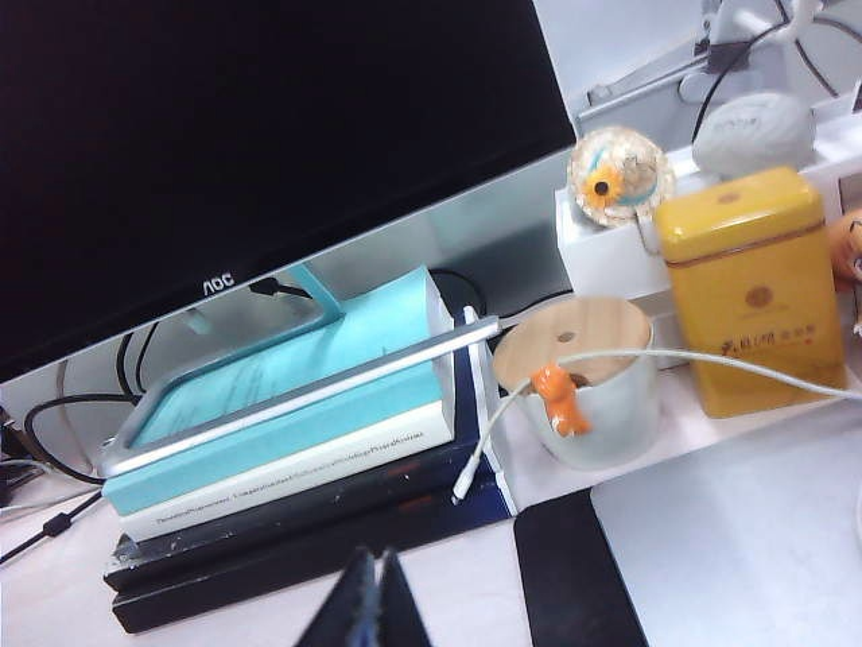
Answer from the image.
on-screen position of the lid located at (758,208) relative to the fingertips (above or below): Above
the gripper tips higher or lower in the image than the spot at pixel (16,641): Higher
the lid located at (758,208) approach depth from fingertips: 0.267 meters
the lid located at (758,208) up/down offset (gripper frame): Down: 0.044 meters
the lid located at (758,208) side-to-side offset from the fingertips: Right: 0.182 meters
